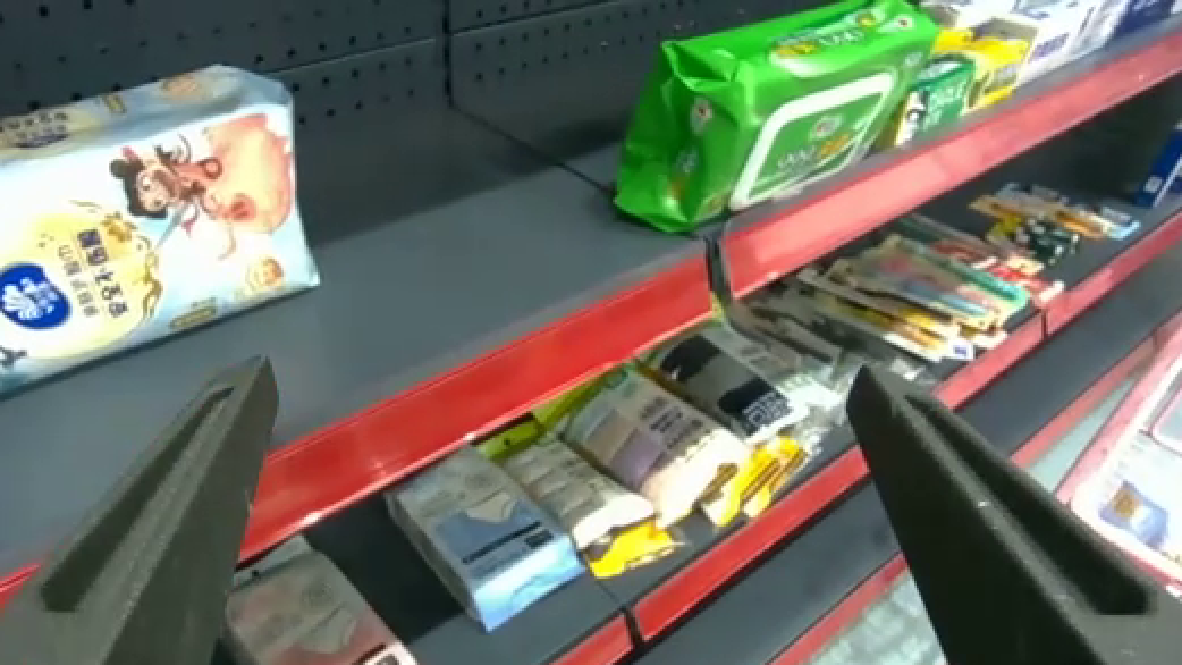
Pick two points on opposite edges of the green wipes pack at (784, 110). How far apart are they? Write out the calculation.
Actual size ~ 20.1 cm
Endpoints: (623, 149), (915, 80)
Apparent size = sqrt((915 - 623)**2 + (149 - 80)**2) = 300 px
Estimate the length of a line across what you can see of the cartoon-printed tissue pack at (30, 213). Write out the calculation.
Actual size ~ 12.2 cm
Endpoints: (12, 117), (60, 373)
Apparent size = sqrt((60 - 12)**2 + (373 - 117)**2) = 260 px
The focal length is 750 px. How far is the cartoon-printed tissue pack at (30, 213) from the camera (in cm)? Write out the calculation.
Depth = focal length * actual size / apparent size = 750 * 12.2 / 260 = 35.2 cm
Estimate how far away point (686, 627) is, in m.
1.131
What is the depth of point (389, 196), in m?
0.526
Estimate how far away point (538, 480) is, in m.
0.832
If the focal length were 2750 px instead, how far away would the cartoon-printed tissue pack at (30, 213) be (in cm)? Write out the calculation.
Depth = focal length * actual size / apparent size = 2750 * 12.2 / 260 = 129.0 cm
